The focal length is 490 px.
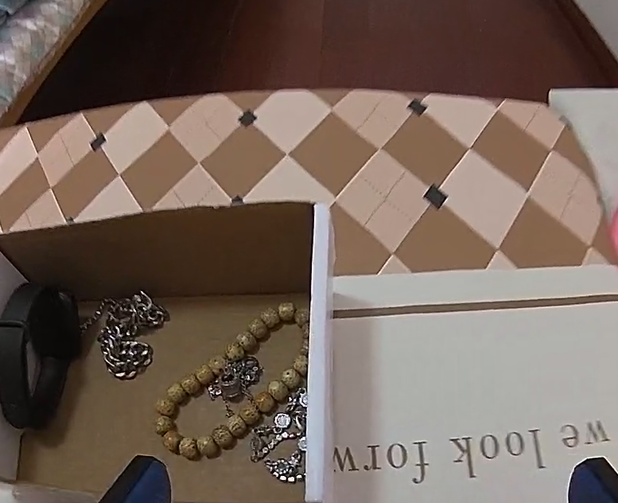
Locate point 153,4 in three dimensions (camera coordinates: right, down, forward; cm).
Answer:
(-55.5, -87.1, 150.3)

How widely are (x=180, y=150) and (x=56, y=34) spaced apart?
0.46 meters

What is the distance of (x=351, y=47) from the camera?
1.21 metres

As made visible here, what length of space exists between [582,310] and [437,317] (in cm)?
8.6

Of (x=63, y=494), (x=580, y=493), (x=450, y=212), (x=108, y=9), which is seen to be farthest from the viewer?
(x=108, y=9)

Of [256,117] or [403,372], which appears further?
[256,117]

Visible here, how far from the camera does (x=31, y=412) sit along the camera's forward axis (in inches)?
8.37

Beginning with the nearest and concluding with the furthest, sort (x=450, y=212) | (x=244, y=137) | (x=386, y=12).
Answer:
(x=450, y=212)
(x=244, y=137)
(x=386, y=12)

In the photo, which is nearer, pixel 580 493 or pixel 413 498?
pixel 580 493

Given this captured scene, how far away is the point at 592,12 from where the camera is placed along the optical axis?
43.66 inches

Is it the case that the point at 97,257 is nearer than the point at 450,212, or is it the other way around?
the point at 97,257

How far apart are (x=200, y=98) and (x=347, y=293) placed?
0.700 ft

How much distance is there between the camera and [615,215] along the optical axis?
56.5cm

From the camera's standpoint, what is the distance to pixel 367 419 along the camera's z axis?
8.78 inches

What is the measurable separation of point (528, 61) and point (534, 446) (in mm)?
1220

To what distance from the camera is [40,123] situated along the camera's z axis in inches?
15.41

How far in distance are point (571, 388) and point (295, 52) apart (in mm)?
1169

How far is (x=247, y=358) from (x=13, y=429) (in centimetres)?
14.2

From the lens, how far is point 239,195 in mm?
311

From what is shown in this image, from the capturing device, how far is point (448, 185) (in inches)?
11.85

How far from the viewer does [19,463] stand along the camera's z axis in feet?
0.73

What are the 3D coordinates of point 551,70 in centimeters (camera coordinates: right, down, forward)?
(62.0, -50.4, 112.9)

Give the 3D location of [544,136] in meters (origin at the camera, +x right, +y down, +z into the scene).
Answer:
(0.168, -0.089, 0.324)
